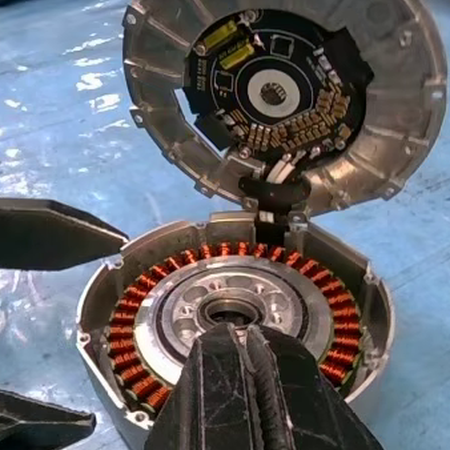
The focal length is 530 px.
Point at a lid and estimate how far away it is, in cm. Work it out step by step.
Position in the image: (305, 71)
Endpoints: (129, 90), (445, 90)
Apparent size = 445 - 129 = 316 px
Real size ≈ 8.4 cm
Depth = focal length * real size / apparent size = 530 * 8.4 / 316 = 14.1 cm
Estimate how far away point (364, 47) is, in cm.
13.1
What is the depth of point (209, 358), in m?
0.083
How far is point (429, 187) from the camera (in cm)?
25.1
